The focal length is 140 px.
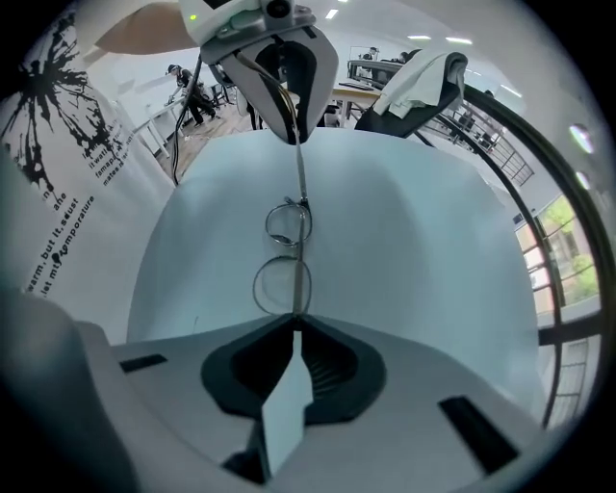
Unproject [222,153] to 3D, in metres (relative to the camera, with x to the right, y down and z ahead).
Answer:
(-0.156, -0.182, 0.239)

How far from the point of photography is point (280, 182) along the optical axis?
7.73 inches

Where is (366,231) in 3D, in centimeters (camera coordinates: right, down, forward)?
(7.5, -1.6, 16.1)

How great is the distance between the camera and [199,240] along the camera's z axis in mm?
158

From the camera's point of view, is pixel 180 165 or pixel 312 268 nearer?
pixel 312 268

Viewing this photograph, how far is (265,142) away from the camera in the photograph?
0.25 meters

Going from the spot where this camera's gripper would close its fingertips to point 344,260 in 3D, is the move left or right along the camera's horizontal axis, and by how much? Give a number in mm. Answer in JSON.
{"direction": "right", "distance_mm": 51}

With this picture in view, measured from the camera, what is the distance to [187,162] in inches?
50.71

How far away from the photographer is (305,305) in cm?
12.8

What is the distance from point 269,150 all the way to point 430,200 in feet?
0.95

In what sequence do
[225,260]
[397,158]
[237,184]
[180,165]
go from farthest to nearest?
1. [180,165]
2. [397,158]
3. [237,184]
4. [225,260]

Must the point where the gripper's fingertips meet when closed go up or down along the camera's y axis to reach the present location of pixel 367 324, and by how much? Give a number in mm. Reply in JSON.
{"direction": "down", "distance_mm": 21}

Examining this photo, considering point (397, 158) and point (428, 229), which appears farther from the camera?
point (397, 158)

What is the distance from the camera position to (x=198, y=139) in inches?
60.16

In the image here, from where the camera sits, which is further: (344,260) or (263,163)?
(263,163)

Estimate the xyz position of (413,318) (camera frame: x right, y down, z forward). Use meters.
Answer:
(0.114, 0.075, 0.118)

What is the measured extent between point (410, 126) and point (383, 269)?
0.61 metres

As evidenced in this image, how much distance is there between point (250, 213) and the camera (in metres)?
0.17

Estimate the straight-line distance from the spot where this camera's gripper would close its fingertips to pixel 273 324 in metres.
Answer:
0.02

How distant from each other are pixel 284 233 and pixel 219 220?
0.09 metres

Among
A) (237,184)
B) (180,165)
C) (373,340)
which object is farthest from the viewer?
(180,165)

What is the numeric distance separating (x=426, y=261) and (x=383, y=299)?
0.262 ft

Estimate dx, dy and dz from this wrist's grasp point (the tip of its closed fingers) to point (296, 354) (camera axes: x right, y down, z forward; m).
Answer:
(0.003, 0.044, 0.005)

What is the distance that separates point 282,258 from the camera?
0.15m

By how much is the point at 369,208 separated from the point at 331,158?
11.6cm

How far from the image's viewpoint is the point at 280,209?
6.90 inches

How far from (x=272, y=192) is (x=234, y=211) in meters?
0.06
